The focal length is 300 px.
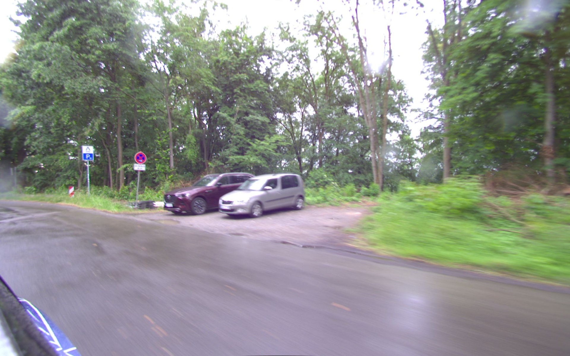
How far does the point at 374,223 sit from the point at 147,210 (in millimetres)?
12047

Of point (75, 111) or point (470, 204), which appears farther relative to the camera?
point (75, 111)

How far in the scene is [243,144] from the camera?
980 inches

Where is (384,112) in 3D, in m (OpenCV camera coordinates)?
(8.51, -5.10, 24.22)

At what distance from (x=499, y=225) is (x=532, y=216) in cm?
119

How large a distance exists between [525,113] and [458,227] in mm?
13762

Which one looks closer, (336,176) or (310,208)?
(310,208)

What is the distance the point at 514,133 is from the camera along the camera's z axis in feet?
56.9

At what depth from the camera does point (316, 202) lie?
49.5 ft

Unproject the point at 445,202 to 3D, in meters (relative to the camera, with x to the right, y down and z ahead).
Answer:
(4.55, 0.68, 8.16)

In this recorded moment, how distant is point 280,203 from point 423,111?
29.3 meters

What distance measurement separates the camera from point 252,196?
10976 millimetres

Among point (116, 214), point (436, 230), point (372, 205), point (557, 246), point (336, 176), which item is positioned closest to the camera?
point (557, 246)

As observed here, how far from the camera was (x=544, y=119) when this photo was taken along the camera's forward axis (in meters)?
14.3

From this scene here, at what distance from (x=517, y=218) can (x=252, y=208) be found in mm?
8291

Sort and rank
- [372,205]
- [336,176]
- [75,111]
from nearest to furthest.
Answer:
[372,205]
[75,111]
[336,176]

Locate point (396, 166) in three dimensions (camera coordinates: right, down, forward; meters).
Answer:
(12.43, -1.08, 31.75)

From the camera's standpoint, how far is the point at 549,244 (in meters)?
5.58

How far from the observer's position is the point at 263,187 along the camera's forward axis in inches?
450

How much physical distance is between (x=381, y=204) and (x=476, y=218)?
4.82 m

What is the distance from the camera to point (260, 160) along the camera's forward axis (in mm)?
21573

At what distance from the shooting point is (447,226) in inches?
256

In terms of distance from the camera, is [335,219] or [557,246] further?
[335,219]
